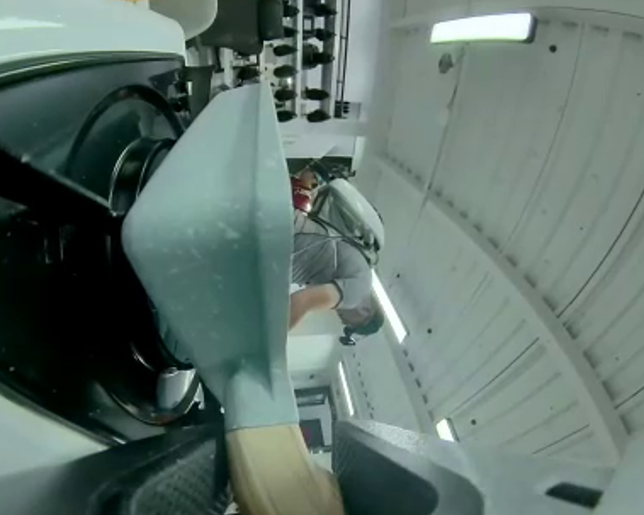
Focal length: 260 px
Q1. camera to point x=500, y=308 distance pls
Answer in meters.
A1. 2.0 m

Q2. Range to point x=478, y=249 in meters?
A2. 2.1 m

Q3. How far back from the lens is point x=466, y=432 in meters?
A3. 2.1 m

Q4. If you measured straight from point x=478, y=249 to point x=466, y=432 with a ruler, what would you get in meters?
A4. 1.8 m

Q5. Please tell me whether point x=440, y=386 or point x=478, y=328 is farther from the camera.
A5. Point x=440, y=386

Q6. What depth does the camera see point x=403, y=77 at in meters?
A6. 3.1 m

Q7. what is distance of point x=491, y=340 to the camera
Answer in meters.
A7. 2.0 m

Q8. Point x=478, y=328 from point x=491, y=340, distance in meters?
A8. 0.2 m

